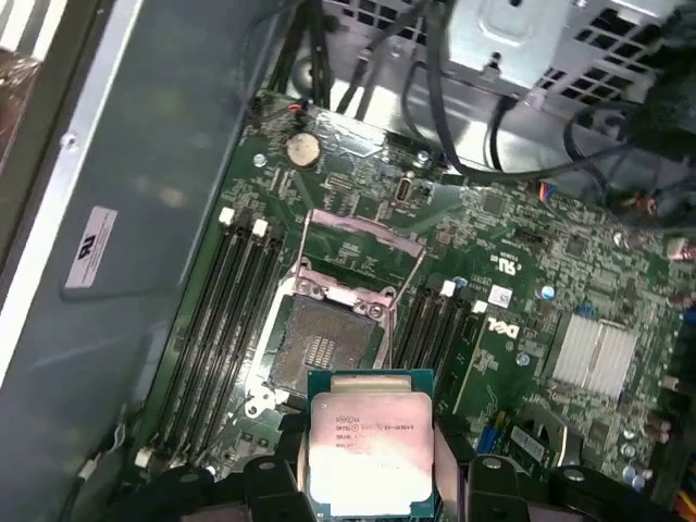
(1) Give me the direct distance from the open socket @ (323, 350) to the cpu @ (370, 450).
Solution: about 0.121 m
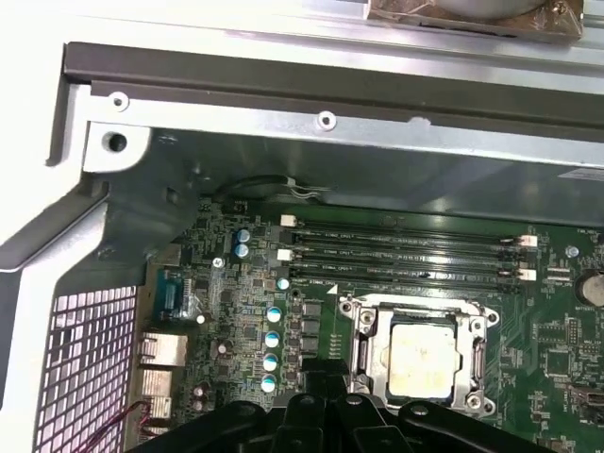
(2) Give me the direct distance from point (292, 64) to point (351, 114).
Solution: about 0.019 m
